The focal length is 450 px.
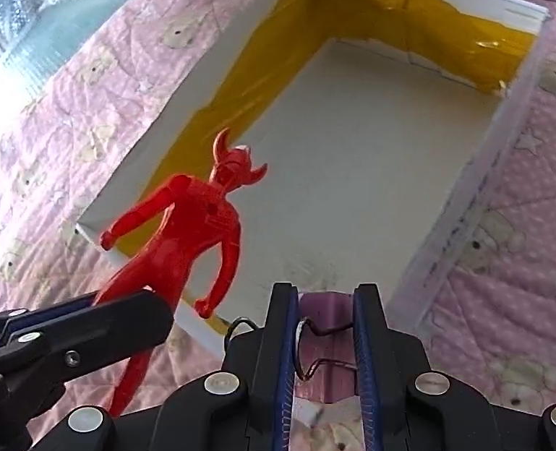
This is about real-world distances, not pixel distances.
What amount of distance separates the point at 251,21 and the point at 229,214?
25.4 cm

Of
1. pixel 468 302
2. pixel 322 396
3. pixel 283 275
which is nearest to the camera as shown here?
pixel 322 396

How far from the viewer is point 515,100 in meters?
0.243

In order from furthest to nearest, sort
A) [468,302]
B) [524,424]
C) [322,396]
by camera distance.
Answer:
[468,302] > [322,396] > [524,424]

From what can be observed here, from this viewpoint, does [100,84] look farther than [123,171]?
Yes

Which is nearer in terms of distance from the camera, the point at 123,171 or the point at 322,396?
the point at 322,396

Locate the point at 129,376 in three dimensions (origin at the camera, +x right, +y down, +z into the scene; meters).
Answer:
(-0.052, 0.053, 0.143)

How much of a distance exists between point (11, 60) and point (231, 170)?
89.0 cm

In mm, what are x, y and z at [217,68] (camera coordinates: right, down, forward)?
(-51, -127, 347)

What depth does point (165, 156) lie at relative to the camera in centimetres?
35.1

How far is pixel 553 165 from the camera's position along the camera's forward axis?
31.9cm

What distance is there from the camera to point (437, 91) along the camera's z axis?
0.380 metres

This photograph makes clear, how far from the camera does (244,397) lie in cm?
8.0

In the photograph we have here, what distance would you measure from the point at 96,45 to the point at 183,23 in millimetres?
142

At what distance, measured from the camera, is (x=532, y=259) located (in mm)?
299

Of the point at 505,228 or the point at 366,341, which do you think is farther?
the point at 505,228

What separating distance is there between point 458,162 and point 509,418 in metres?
0.310

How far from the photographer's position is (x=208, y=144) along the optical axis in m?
0.381

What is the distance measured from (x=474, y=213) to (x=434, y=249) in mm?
71

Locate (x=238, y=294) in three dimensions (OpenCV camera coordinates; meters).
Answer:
(-0.033, 0.058, 0.372)

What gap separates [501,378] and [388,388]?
0.251m

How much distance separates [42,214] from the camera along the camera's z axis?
1.674 ft

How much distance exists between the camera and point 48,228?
0.494 meters
